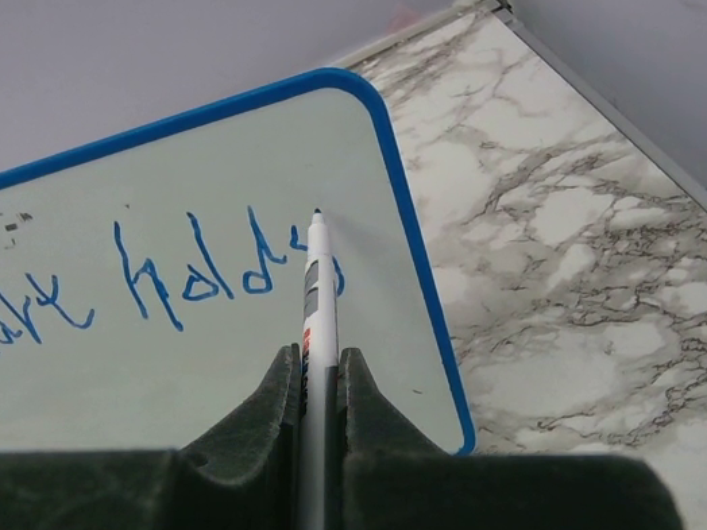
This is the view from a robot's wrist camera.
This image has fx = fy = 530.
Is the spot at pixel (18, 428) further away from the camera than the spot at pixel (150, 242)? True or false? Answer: true
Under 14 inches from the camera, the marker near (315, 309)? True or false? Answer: true
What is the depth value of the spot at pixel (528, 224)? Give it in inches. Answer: It's about 14.9 inches away.
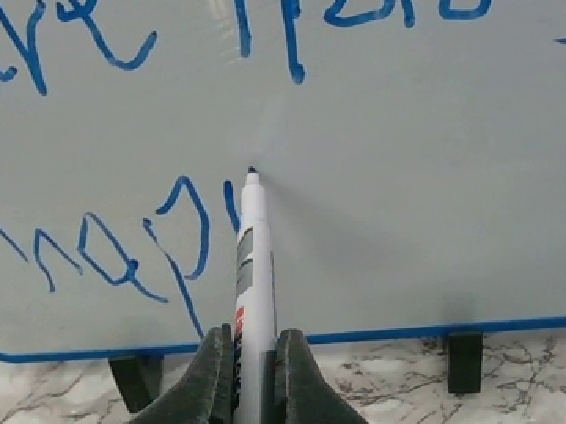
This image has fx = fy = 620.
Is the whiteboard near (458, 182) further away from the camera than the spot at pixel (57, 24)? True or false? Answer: true
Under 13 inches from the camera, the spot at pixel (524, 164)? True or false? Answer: true
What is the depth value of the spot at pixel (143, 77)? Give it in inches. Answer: It's about 7.6 inches away.
